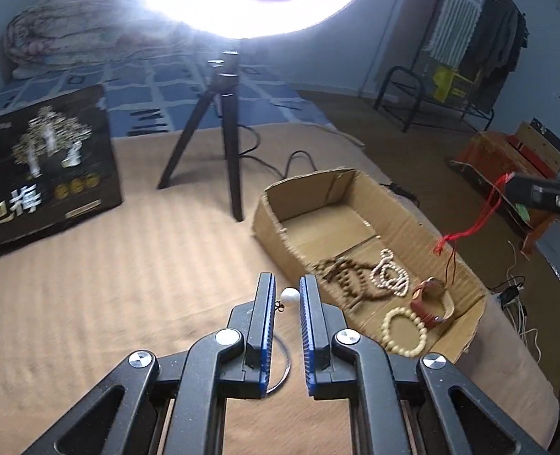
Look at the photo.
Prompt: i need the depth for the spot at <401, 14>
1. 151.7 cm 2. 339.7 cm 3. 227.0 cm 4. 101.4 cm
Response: 1

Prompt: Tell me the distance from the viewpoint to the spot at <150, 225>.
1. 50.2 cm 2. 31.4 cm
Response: 2

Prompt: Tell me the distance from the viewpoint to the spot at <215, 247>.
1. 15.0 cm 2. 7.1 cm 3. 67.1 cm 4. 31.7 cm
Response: 4

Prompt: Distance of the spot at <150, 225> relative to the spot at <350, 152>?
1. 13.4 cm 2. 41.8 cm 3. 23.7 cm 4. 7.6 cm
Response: 2

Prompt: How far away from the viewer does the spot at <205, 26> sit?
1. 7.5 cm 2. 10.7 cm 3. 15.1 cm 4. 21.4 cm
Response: 4

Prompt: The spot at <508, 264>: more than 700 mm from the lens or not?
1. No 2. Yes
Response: 2

